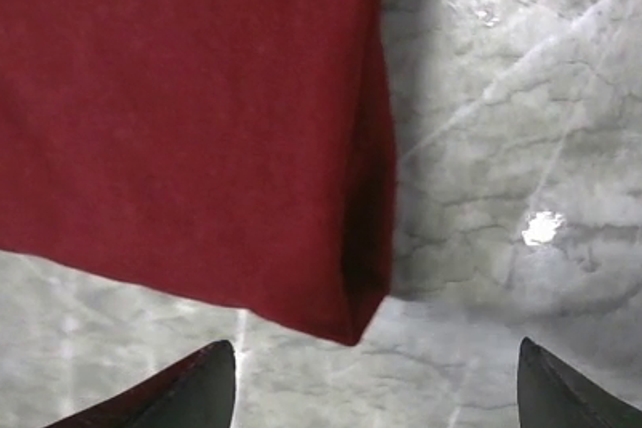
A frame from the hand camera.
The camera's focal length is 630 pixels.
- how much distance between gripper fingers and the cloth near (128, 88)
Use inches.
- 3.9 in.
